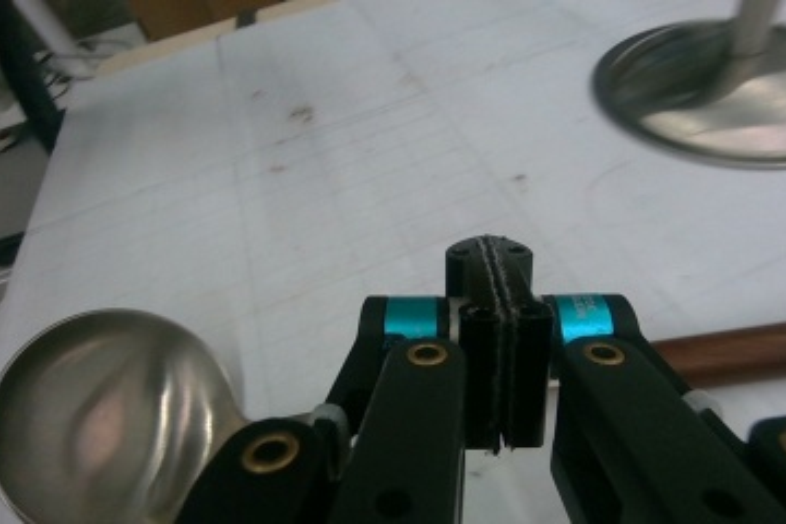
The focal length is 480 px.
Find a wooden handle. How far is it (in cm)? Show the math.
Location: (780, 341)
Edges: (775, 323), (783, 373)
Size in the image = √((783 - 775)² + (373 - 323)²) = 51 px
Physical size ≈ 1.5 cm
Distance from the camera = focal length × physical size / size in the image = 480 × 1.5 / 51 = 14.1 cm
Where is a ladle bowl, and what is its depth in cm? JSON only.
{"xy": [99, 409], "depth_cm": 14.1}
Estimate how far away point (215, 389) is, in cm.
17.0
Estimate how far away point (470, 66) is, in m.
0.31
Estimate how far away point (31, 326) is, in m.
0.22
